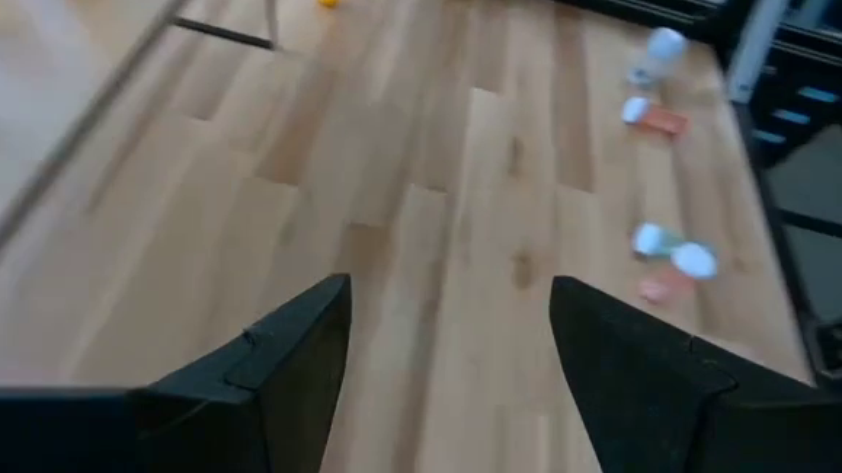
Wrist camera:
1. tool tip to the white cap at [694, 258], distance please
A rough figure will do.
0.31 meters.
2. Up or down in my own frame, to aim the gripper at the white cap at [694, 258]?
Down.
